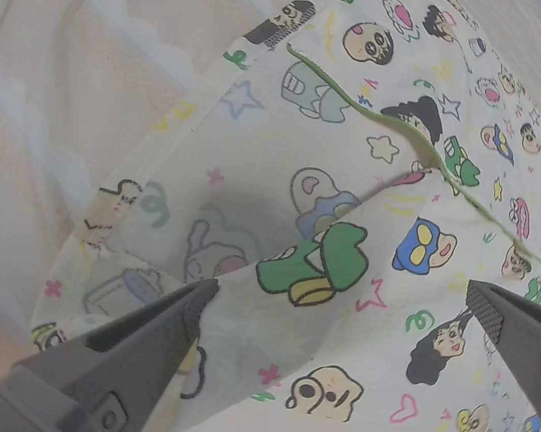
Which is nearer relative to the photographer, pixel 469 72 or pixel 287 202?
pixel 287 202

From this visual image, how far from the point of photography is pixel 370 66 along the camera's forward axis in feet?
0.527

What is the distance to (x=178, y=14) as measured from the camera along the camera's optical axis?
0.129 m

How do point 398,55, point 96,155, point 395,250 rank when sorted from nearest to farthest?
point 96,155, point 395,250, point 398,55

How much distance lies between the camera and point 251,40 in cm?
13.8

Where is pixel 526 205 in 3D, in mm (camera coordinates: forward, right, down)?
(194, 258, 4)

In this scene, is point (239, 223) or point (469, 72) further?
point (469, 72)

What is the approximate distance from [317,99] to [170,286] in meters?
0.127

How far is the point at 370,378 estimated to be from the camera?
13.5 centimetres

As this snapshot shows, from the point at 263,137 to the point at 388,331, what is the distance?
128mm

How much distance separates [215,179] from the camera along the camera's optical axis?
0.418 feet

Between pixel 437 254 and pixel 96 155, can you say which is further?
pixel 437 254

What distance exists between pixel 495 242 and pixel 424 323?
0.102 m

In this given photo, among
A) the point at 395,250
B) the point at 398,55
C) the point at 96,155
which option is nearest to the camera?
the point at 96,155

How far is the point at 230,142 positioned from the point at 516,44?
0.519 meters

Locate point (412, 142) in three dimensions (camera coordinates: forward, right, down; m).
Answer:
(0.158, 0.096, -0.048)

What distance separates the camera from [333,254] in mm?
129

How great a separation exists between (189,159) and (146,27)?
0.083 metres

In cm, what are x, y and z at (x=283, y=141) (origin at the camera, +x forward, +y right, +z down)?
(13.9, 0.6, -3.9)

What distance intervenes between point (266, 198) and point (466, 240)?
0.145 m

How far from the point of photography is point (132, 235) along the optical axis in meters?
0.116

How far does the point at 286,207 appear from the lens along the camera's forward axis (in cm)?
13.5

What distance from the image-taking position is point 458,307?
14.8 centimetres
